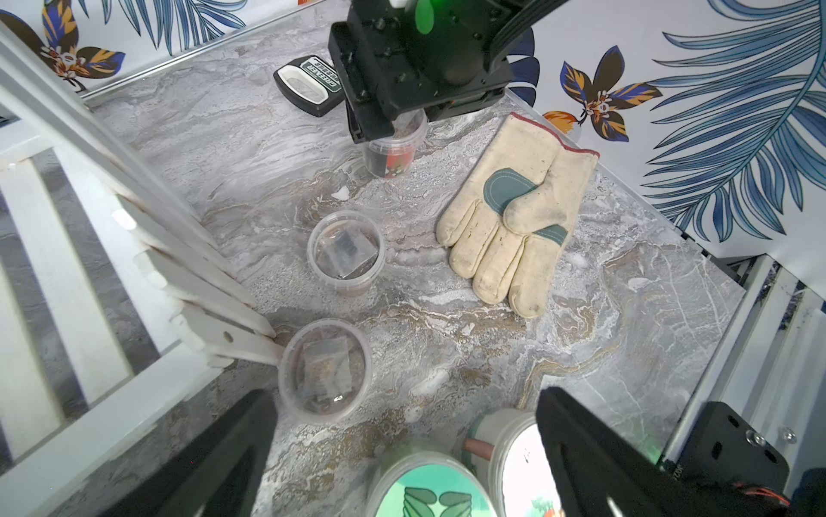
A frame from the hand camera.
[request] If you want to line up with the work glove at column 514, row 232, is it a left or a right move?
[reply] Right
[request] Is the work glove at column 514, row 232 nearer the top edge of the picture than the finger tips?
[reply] Yes
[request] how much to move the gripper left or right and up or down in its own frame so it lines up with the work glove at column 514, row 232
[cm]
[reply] Right: 12.3 cm; down: 5.2 cm
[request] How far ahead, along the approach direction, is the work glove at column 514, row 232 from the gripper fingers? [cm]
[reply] About 23.8 cm
